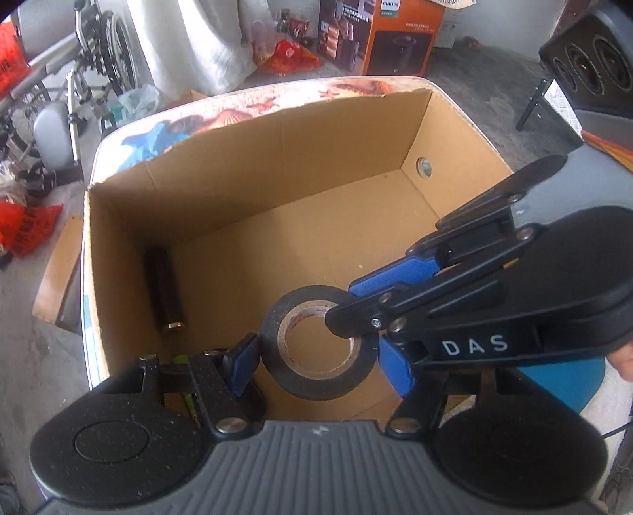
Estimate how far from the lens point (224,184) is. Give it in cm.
23.9 centimeters.
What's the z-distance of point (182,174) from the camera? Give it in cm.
20.7 centimeters.
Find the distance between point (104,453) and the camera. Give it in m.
0.041 meters.
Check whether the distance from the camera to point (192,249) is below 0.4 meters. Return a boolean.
True
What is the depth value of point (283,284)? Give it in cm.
25.8 centimeters.
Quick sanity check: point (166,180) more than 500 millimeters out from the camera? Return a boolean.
False
